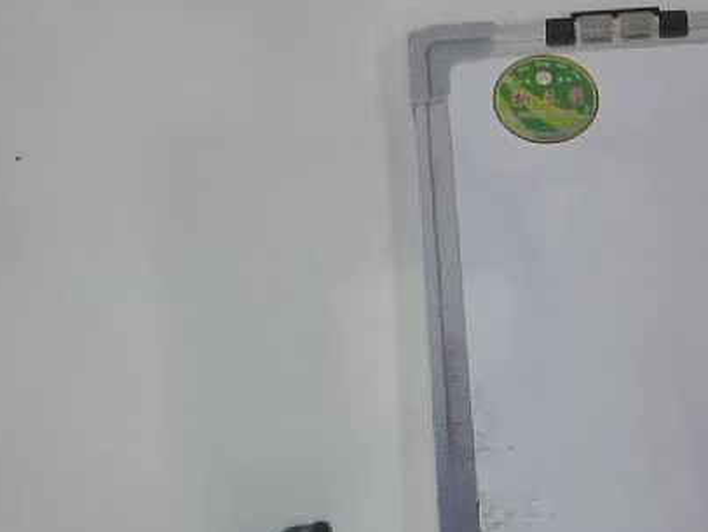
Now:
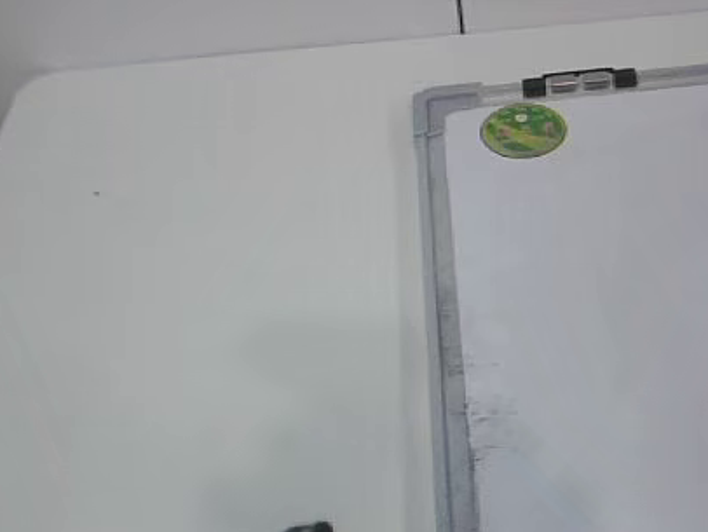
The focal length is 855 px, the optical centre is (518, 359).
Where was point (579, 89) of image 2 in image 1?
[617, 38]
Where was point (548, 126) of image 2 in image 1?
[576, 93]
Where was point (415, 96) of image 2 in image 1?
[411, 39]
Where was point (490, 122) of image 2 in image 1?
[505, 84]
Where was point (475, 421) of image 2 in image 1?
[488, 525]
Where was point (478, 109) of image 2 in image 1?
[490, 60]
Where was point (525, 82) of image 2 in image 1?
[549, 24]
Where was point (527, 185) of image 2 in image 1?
[549, 187]
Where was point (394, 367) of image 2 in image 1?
[396, 443]
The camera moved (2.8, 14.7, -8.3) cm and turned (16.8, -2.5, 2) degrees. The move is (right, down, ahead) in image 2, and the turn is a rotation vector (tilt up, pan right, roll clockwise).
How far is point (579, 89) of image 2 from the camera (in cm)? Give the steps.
In image 1: (617, 38)
Lens distortion: small
Without the rotation = (617, 38) rotated by (-16.8, 2.5, -2) degrees = (641, 298)
Shift in y = 298 - 89 = 209 px
Pixels from centre = 298 - 359 = -61 px
Depth = (focal length * move down - pixels from centre * move ahead) / shift = (855 * 14.7 - (-61) * (-8.3)) / 209 = (12568.5 - 506.3) / 209 = 12062.2 / 209 = 57.7 cm
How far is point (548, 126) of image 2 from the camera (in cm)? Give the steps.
In image 1: (576, 93)
Lens distortion: small
Without the rotation = (576, 93) rotated by (-16.8, 2.5, -2) degrees = (606, 349)
Shift in y = 349 - 126 = 223 px
Pixels from centre = 349 - 359 = -10 px
Depth = (focal length * move down - pixels from centre * move ahead) / shift = (855 * 14.7 - (-10) * (-8.3)) / 223 = (12568.5 - 83) / 223 = 12485.5 / 223 = 56.0 cm
